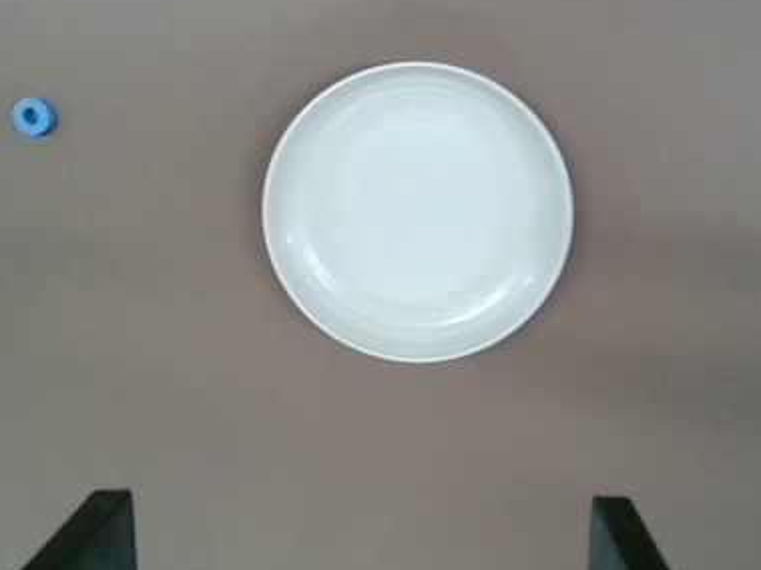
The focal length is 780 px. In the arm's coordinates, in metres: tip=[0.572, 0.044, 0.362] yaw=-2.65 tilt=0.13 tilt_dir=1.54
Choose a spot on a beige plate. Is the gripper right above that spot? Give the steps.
Beige plate: at (418, 209)
Where the gripper would land: (432, 199)
Error right in the image: about -0.010 m
Error up in the image: about -0.007 m
Image right, in the arm's axes = (cos(yaw), sin(yaw)) = (cos(-2.65), sin(-2.65)) = (-0.882, -0.472)
Image up, in the arm's axes = (-sin(yaw), cos(yaw)) = (0.472, -0.882)
Move = error right * image right + error up * image up = -0.010 * (-0.882, -0.472) + (-0.007) * (0.472, -0.882) = (0.006, 0.011) m
New position = tip + move = (0.572, 0.044) + (0.006, 0.011) = (0.578, 0.055) m
Length of the move = sqrt(0.006^2 + 0.011^2) = 0.013 m
Lined up (within 0.02 m)? 0.013 < 0.02, so yes
